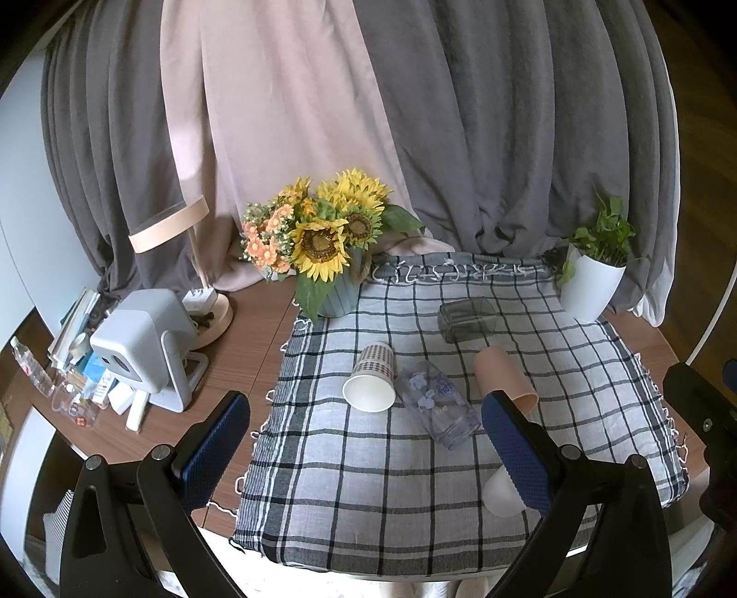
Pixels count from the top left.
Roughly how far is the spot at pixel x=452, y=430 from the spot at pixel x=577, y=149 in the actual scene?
Approximately 60.4 cm
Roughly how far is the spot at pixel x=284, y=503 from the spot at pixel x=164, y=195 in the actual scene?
Approximately 76.9 cm
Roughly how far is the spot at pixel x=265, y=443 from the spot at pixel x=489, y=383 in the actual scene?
Approximately 33.3 cm
